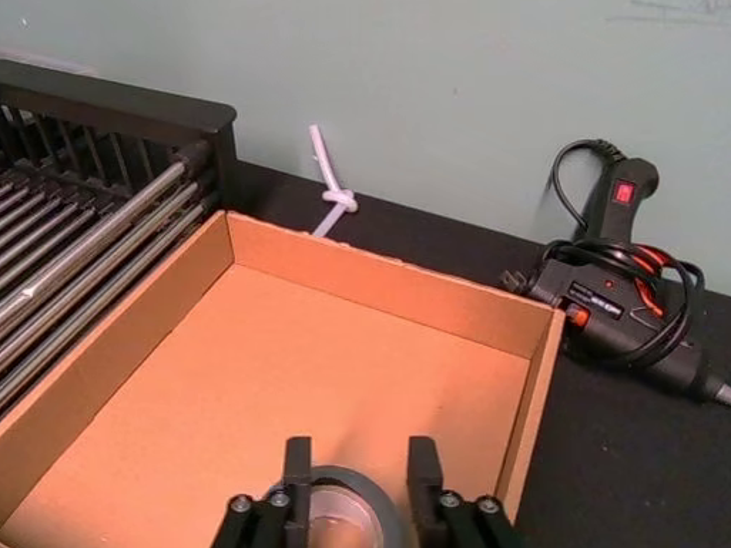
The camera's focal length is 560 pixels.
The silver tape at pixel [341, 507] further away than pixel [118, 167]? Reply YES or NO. NO.
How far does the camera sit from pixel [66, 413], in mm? 249 mm.
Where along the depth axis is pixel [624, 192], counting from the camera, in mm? 310 mm.
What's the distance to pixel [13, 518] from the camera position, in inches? 9.1 in.
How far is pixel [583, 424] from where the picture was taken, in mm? 275 mm.
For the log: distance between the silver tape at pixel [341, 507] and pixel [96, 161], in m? 0.278 m.
